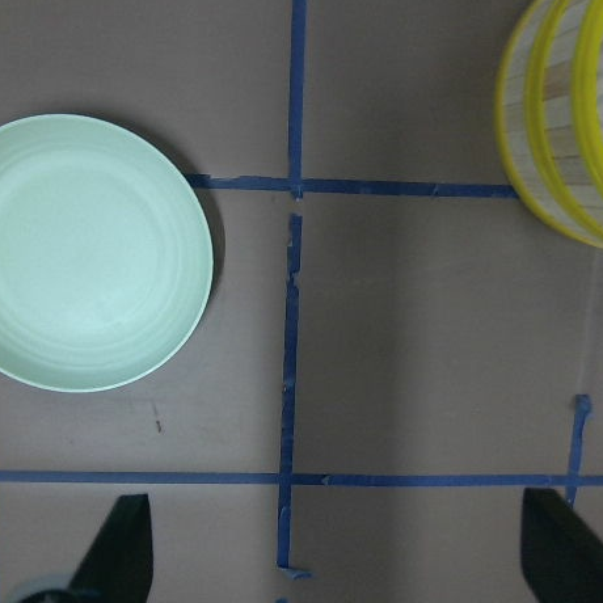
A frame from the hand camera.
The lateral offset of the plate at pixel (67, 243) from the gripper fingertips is 17.6 cm left.
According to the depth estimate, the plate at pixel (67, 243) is 45.0 cm from the camera.
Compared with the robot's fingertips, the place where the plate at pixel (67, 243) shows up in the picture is higher.
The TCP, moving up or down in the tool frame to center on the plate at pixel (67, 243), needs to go 5.9 cm up.
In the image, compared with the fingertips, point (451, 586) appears lower.
